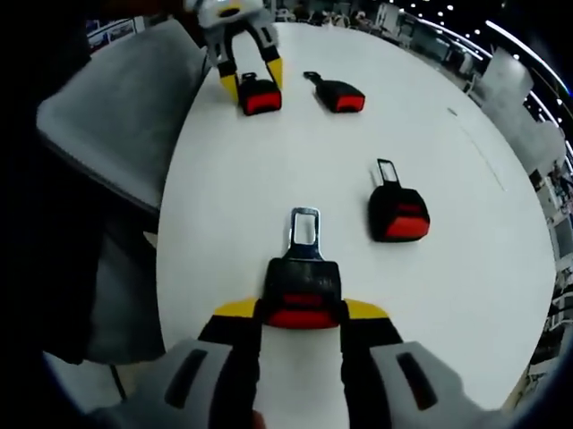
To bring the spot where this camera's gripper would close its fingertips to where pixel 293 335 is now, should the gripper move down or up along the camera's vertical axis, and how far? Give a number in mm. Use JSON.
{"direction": "down", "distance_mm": 23}

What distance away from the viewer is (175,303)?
0.399 feet

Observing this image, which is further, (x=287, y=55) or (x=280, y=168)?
(x=287, y=55)

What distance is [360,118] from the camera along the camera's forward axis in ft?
0.750

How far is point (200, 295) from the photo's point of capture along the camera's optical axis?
127 millimetres

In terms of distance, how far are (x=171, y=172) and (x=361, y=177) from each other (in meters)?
0.204

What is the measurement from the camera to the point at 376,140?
0.210m

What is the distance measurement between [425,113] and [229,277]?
1.438 ft

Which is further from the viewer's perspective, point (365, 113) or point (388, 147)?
point (365, 113)

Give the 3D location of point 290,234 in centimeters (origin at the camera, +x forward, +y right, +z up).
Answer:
(14.9, -0.1, -1.2)

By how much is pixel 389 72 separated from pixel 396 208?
0.498m

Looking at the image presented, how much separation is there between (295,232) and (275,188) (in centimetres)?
4.6

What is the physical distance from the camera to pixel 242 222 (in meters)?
0.155

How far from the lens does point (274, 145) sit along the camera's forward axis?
0.193 m

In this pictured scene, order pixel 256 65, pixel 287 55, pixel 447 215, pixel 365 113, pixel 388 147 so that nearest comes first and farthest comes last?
pixel 447 215 < pixel 388 147 < pixel 365 113 < pixel 256 65 < pixel 287 55

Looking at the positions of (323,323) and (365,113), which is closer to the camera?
(323,323)

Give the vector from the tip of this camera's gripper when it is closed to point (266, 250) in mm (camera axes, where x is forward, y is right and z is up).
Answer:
(21, -24, 37)

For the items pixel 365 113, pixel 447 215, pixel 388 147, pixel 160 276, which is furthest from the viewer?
pixel 365 113

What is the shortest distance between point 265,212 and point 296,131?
0.110 metres

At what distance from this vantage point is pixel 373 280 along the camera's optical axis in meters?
0.139

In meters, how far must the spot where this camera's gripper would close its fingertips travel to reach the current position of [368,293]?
0.057

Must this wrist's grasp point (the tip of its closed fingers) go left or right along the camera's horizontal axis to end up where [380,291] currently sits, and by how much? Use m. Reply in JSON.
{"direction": "right", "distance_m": 0.068}

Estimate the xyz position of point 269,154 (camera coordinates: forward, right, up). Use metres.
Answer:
(0.188, -0.024, 0.067)

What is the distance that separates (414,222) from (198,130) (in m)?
0.257

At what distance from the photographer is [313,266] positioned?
0.121 m

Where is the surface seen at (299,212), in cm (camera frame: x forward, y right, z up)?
(14.9, 0.6, 0.5)

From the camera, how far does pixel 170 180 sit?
0.556 feet
